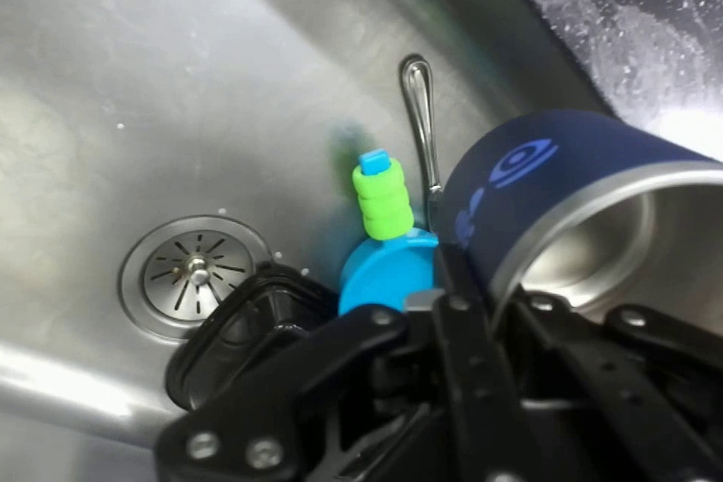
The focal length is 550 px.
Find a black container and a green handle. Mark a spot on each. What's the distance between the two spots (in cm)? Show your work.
Black container: pixel (255, 326), depth ≈ 41.2 cm
Green handle: pixel (385, 201), depth ≈ 37.7 cm
Difference across the image ≈ 13.4 cm
Depth difference = 41.2 - 37.7 = 3.5 cm
Total distance = √(difference across the image² + depth difference²) = √(13.4² + 3.5²) = 13.8 cm
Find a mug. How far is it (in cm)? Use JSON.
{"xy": [559, 161], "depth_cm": 13.9}
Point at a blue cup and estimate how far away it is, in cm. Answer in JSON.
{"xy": [385, 271], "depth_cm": 44.4}
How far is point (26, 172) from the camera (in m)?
0.331
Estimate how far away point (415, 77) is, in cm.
38.1
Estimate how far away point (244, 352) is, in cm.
40.8
